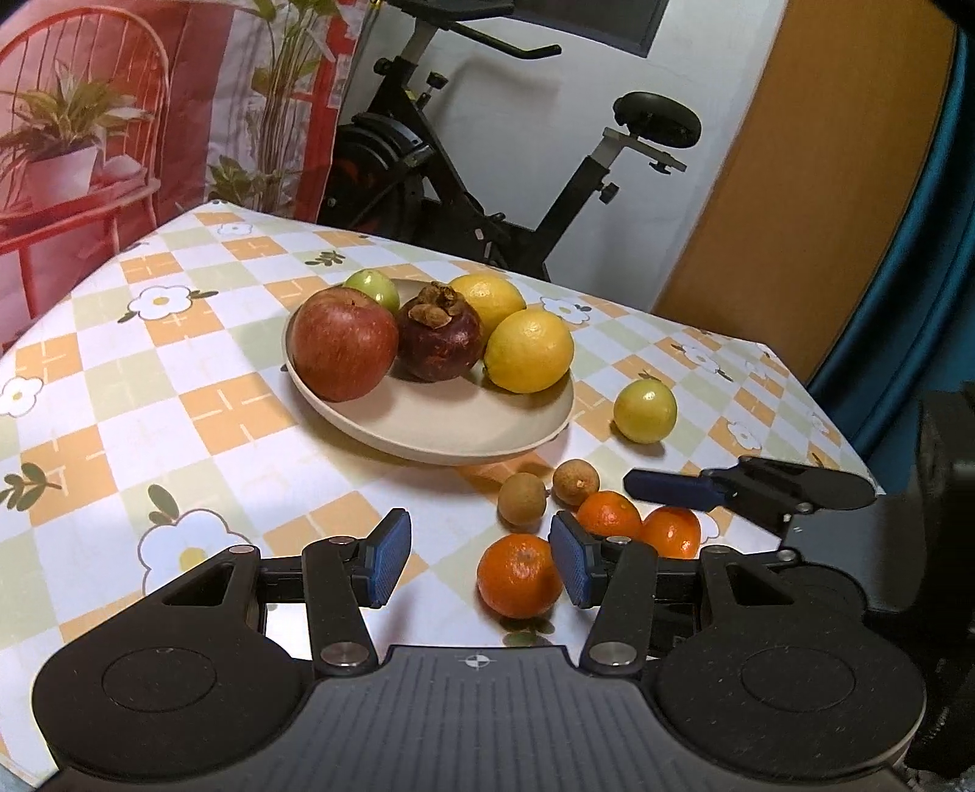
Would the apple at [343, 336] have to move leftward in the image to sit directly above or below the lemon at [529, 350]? no
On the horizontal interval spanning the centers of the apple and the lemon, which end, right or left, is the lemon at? right
